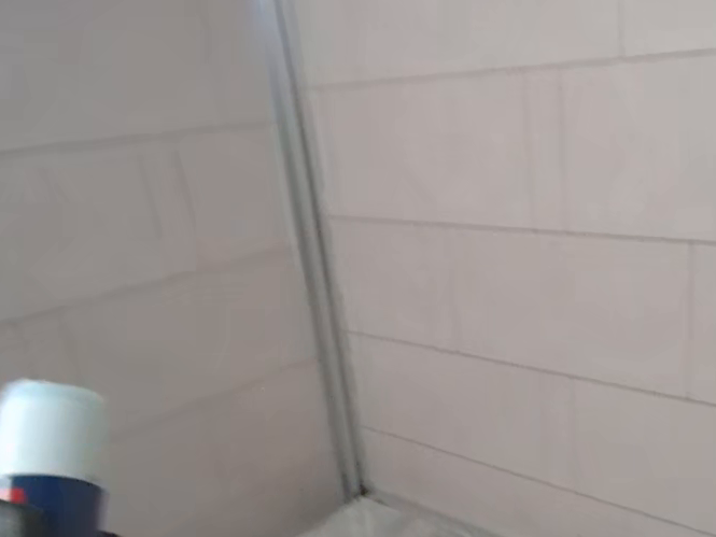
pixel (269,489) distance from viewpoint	35.7 inches
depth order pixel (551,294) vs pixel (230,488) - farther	Pixel (230,488)
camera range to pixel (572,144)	25.3 inches
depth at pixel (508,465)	30.5 inches
